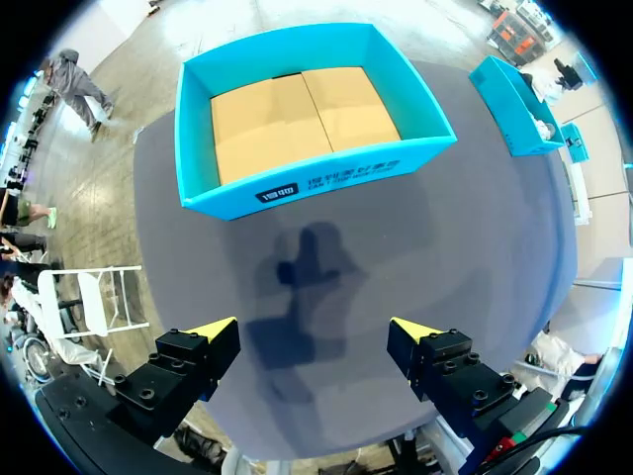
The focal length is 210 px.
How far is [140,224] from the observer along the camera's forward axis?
0.34 m

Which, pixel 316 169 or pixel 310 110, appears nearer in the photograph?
pixel 316 169

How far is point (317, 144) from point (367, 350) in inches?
15.47

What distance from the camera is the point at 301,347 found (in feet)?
1.14

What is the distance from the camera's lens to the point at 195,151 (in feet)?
0.83

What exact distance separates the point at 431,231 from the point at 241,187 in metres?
0.34

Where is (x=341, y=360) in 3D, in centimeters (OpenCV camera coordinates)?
(5.1, 22.4, 34.9)

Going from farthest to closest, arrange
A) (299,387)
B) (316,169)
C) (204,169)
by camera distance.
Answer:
(299,387) > (204,169) > (316,169)

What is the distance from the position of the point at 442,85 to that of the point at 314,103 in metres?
0.38

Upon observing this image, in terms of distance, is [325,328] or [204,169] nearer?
[204,169]

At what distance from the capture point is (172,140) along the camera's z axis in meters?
0.34

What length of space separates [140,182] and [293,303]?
1.420 feet

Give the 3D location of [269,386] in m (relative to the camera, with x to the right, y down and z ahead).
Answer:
(-0.092, 0.292, 0.344)

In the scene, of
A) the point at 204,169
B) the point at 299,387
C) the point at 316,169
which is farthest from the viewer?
the point at 299,387

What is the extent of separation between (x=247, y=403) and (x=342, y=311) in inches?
12.00

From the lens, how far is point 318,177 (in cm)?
26.2

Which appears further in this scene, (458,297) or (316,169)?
(458,297)

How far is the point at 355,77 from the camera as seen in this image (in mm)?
353

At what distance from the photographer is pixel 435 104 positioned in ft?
0.72

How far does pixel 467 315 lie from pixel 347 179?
0.39 m

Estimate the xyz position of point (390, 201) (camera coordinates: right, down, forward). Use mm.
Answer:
(136, -73, 355)

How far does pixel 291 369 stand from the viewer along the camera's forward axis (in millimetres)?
346

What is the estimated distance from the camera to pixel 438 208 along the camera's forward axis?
0.36 m
